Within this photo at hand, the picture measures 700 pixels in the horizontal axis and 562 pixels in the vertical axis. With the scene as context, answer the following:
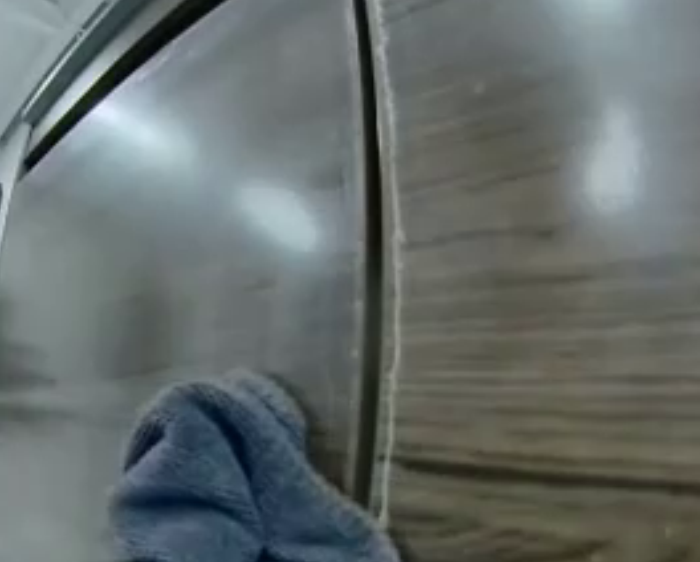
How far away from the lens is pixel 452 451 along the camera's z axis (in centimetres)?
8.1

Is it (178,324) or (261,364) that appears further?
(178,324)

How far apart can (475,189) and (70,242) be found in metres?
0.218

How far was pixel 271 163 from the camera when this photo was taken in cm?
13.3

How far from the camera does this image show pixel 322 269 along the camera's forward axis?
110 millimetres

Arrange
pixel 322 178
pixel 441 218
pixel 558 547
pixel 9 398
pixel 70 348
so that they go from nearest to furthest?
pixel 558 547 → pixel 441 218 → pixel 322 178 → pixel 70 348 → pixel 9 398

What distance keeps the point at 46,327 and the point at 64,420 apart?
0.226 feet

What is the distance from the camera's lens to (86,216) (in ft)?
0.650

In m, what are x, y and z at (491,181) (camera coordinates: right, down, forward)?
(0.032, -0.023, 0.096)

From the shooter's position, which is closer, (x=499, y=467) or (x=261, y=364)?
(x=499, y=467)

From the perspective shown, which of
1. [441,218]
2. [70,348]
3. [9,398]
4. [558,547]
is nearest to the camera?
[558,547]

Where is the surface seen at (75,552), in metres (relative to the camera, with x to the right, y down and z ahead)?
(-0.122, 0.126, 0.126)

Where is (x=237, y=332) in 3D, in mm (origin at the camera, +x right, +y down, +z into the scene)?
(-34, 15, 118)

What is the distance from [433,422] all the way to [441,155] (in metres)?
0.063

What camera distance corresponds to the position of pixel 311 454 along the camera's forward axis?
9.0 cm

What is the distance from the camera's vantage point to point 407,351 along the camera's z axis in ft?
0.304

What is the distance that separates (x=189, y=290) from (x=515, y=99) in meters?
0.112

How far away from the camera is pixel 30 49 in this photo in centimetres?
213.3

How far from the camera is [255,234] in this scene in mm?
126

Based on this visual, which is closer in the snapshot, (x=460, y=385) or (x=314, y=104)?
(x=460, y=385)

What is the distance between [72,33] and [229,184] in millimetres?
2893

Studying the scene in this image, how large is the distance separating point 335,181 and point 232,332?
0.054m

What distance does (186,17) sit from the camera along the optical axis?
0.209 metres
